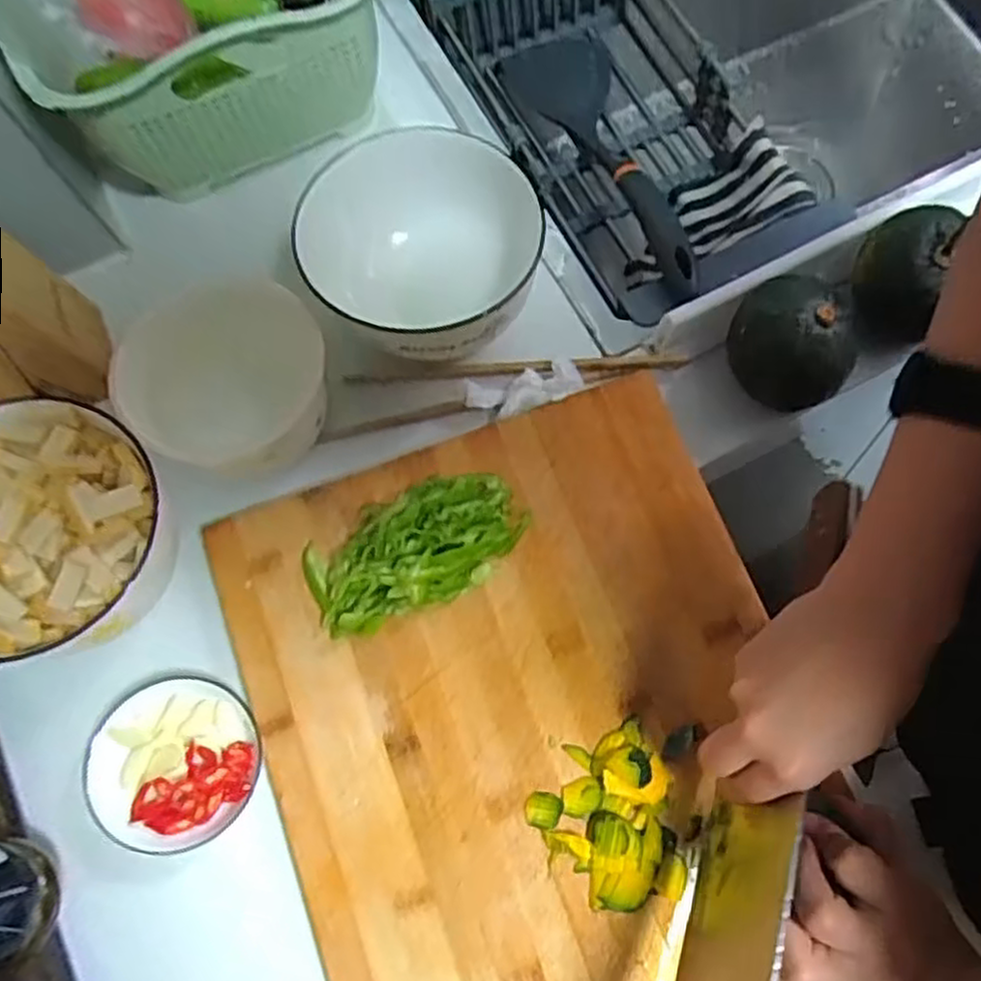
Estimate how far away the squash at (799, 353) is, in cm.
49.4
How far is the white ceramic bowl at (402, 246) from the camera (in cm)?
49.5
